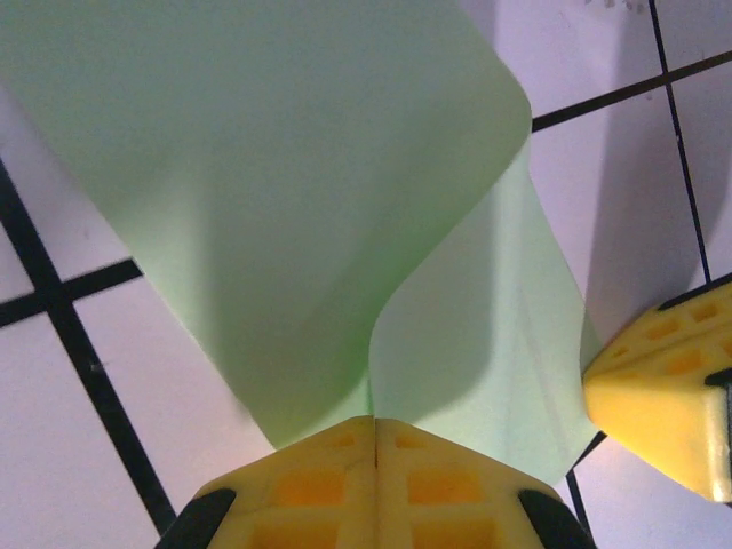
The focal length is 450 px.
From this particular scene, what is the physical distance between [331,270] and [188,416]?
1.60 inches

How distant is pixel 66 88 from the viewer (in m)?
0.076

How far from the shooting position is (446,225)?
115 millimetres

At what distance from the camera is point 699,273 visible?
174 millimetres

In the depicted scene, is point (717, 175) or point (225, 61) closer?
point (225, 61)

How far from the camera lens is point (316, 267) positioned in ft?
0.320

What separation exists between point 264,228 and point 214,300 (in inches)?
0.69

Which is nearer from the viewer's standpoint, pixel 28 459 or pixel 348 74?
pixel 28 459

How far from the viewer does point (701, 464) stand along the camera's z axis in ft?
0.365

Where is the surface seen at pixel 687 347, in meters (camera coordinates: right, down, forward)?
(0.087, 0.019, 0.121)

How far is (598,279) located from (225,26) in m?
0.127

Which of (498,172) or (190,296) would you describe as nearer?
(190,296)

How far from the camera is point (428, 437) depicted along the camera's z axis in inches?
3.19

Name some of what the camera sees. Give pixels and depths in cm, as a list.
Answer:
- sheet (287, 206): 9.4 cm

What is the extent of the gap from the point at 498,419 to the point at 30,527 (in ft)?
0.341

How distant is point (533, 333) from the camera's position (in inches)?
5.11

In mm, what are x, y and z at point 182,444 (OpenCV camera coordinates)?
(-34, 31, 85)

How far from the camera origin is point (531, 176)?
0.129 meters
